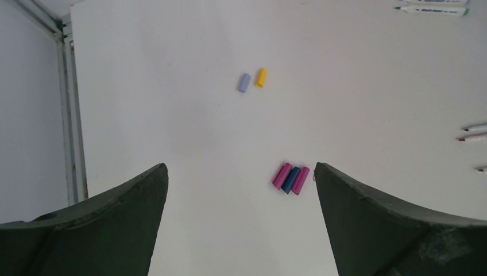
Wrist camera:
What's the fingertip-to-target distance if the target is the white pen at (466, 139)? 0.387 meters
